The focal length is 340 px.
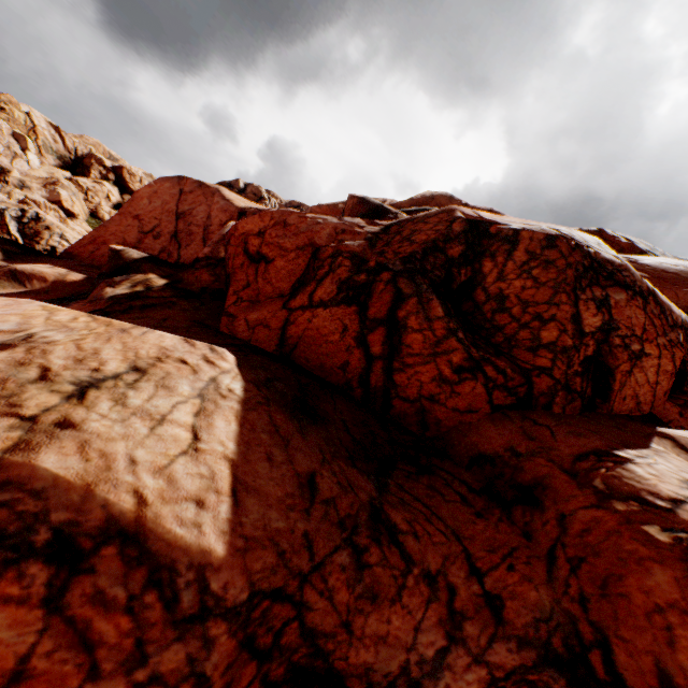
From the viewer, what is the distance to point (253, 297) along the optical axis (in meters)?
14.1

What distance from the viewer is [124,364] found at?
6020 mm

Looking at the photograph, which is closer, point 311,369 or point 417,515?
point 417,515

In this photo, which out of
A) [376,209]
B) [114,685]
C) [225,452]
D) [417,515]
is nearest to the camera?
[114,685]

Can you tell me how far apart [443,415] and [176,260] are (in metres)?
25.3

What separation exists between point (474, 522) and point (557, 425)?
3872mm

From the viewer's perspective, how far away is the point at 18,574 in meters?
3.94

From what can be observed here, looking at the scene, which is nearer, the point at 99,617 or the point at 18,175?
the point at 99,617

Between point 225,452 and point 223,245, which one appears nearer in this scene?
point 225,452

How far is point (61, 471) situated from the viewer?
433 centimetres

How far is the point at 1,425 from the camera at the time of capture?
4492 millimetres

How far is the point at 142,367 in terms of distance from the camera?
6105 millimetres

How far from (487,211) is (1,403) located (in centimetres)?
2934

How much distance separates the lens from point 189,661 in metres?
4.29

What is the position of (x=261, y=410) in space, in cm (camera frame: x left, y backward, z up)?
(161, -675, -130)

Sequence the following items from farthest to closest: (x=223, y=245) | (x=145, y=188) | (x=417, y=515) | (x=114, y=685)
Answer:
(x=145, y=188)
(x=223, y=245)
(x=417, y=515)
(x=114, y=685)

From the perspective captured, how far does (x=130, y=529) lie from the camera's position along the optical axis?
4.44 metres

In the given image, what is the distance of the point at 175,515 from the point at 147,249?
29433 mm

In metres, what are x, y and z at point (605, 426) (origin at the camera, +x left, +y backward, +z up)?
(-7.59, -9.98, -2.39)

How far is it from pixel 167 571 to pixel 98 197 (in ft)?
200

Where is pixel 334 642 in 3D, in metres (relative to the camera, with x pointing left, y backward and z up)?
(0.15, -5.60, -4.86)

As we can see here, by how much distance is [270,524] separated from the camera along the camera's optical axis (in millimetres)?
5387

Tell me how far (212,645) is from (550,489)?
7557mm
